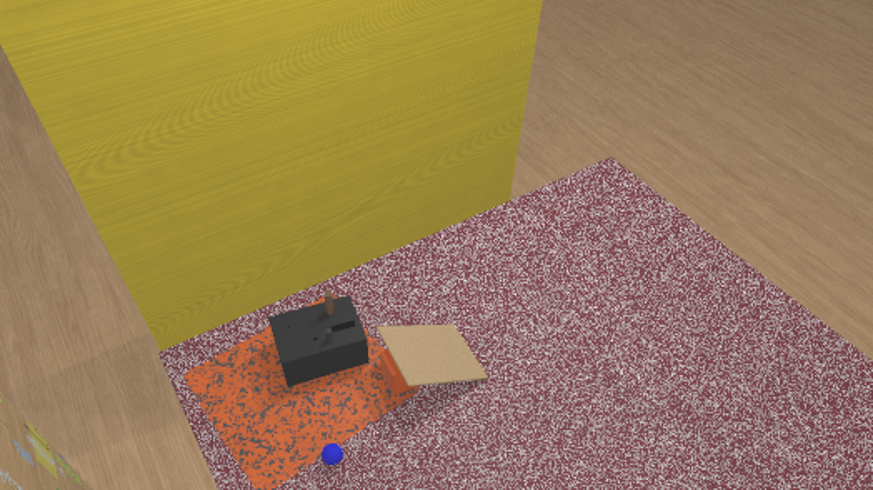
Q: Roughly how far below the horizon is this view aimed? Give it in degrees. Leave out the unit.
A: 45
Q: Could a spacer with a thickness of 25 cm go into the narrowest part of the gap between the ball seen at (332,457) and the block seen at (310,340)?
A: No.
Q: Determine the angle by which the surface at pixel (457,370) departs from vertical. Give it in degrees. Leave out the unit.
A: 62
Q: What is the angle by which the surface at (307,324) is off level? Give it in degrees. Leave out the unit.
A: 0
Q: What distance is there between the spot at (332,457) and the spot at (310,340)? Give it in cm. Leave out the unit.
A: 21
